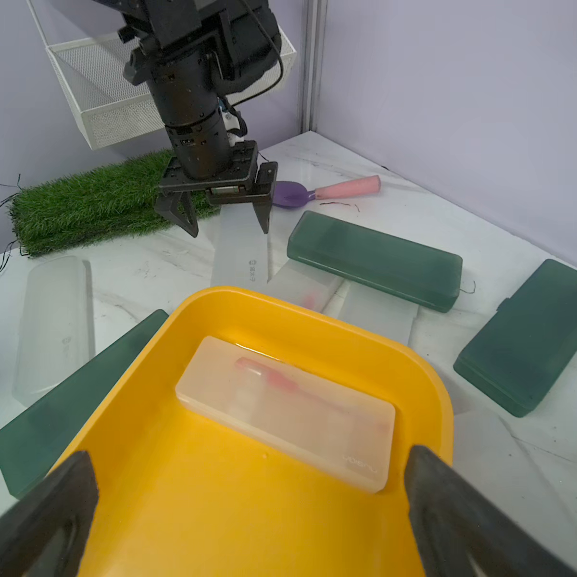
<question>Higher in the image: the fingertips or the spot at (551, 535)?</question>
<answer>The fingertips</answer>
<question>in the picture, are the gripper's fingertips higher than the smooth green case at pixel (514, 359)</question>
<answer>No</answer>
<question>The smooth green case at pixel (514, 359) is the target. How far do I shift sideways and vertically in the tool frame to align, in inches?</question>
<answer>Right 10.2 in / down 4.5 in</answer>
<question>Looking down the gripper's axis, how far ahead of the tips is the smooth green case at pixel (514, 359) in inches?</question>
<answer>7.4 in</answer>
